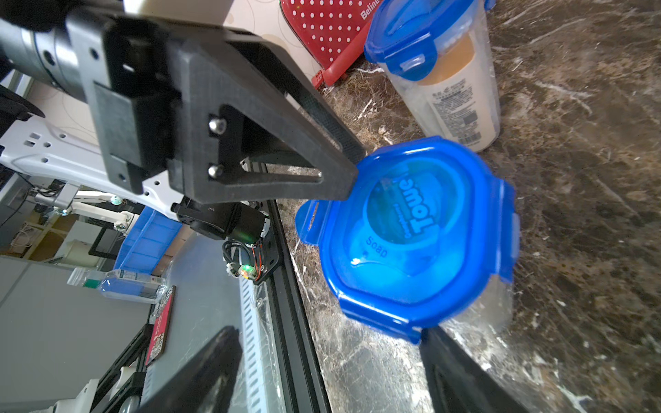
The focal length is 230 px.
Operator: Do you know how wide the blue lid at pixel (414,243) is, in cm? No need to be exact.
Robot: 8 centimeters
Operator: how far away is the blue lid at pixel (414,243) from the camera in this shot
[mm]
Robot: 98 millimeters
